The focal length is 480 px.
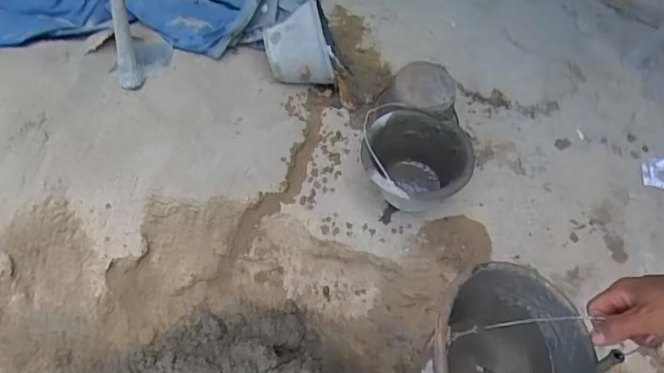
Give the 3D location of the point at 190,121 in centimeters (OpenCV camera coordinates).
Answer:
(-34.9, -16.2, 119.7)

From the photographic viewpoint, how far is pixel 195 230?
1157 millimetres

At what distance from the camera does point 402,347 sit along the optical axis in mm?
1203

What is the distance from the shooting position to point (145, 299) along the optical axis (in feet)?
4.000

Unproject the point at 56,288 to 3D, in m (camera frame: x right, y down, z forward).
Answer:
(-0.634, 0.236, 1.137)

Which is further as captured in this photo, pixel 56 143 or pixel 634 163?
pixel 634 163

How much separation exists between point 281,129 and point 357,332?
0.553 m

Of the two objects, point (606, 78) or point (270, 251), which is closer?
point (270, 251)

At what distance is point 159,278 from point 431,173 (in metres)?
0.729

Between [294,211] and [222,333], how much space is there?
36.2cm

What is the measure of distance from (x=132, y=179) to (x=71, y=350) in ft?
1.507

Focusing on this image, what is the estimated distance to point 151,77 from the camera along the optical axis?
122.5 centimetres

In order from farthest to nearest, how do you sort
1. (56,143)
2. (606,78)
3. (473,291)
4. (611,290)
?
1. (606,78)
2. (56,143)
3. (473,291)
4. (611,290)

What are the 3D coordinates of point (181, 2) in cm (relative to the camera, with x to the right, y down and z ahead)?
(-44.1, -54.4, 142.3)

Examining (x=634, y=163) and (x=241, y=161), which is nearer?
(x=241, y=161)

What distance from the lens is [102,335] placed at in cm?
119.7

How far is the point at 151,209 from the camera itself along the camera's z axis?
111.3cm

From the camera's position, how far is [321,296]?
1.253m

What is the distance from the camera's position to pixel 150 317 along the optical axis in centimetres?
122.5

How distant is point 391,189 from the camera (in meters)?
1.040

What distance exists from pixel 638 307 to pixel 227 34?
107.4 cm

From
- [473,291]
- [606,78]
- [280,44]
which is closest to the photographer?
[473,291]

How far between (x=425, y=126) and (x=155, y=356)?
88.0 centimetres
